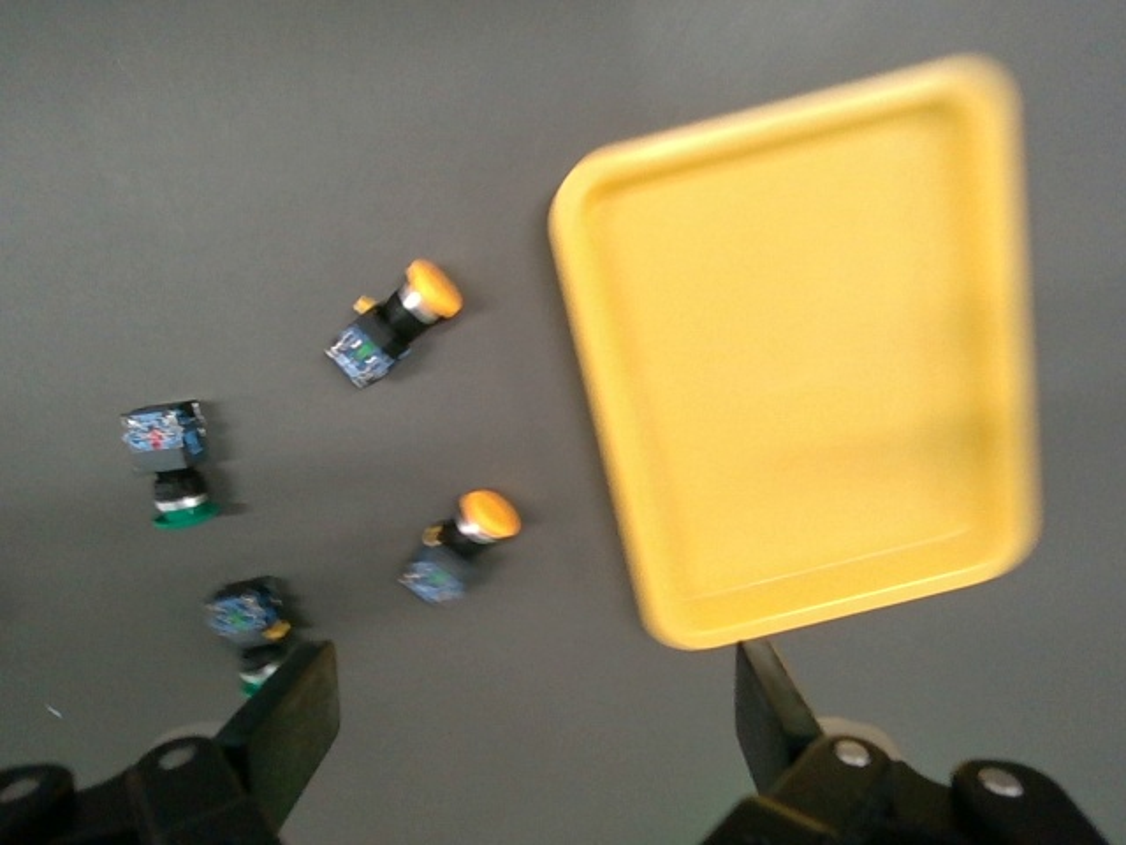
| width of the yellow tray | 29.8cm |
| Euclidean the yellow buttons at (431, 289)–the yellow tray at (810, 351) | 24.5cm |
